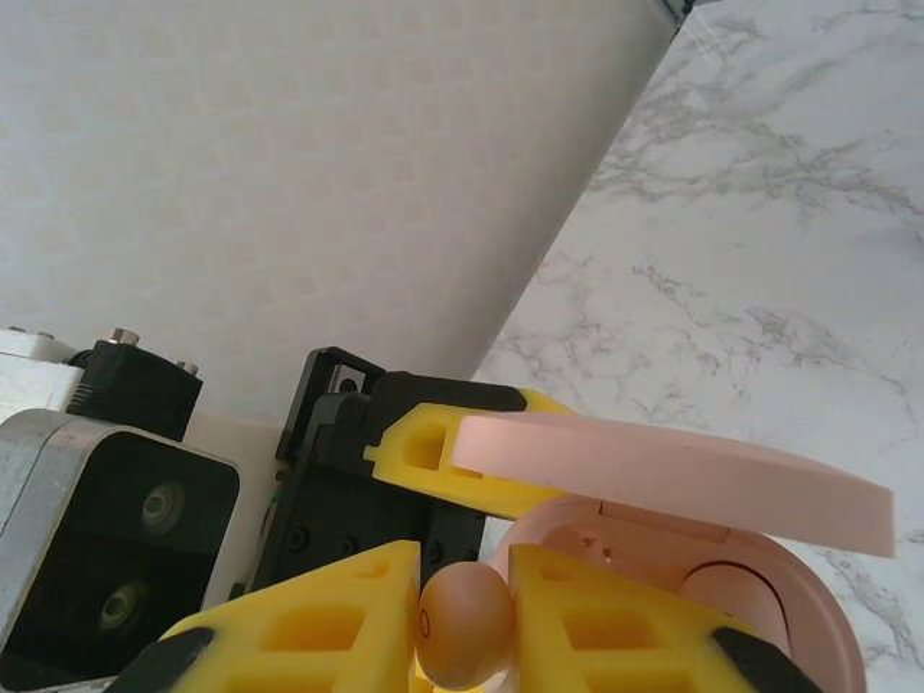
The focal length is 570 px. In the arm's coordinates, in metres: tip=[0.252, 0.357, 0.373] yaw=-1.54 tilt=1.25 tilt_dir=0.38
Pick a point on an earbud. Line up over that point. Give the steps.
Earbud: at (464, 624)
Going straight down, the gripper lands at: (464, 567)
Offset right in the image ≈ 0.004 m
Offset up in the image ≈ -0.010 m
Image right, in the arm's axes = (cos(yaw), sin(yaw)) = (cos(-1.54), sin(-1.54)) = (0.031, -1.000)
Image up, in the arm's axes = (-sin(yaw), cos(yaw)) = (1.000, 0.031)
Move = offset right * image right + offset up * image up = 0.004 * (0.031, -1.000) + (-0.010) * (1.000, 0.031) = (-0.010, -0.004) m
New position = tip + move = (0.252, 0.357) + (-0.010, -0.004) = (0.242, 0.353) m
Distance to move = sqrt((-0.010)^2 + (-0.004)^2) = 0.011 m
Lined up already (within 0.02 m)? 0.011 < 0.02, so yes
